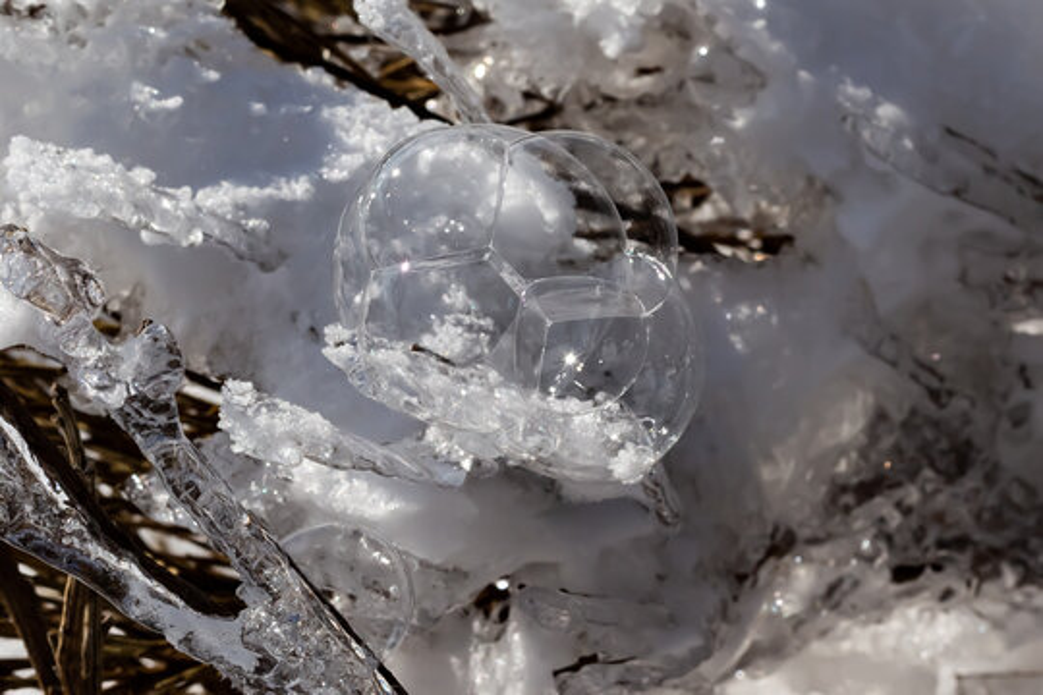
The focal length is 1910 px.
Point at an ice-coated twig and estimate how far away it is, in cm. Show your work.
Pixel: (313, 439)
Opposite edges: (221, 410), (460, 483)
Size in pixels = √((460 − 221)² + (483 − 410)²) = 250 px
Actual size ≈ 4.0 cm
Distance = focal length × actual size / size in pixels = 1910 × 4.0 / 250 = 30.6 cm
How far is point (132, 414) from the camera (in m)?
0.289
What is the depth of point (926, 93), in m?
0.355
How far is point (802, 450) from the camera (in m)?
0.373
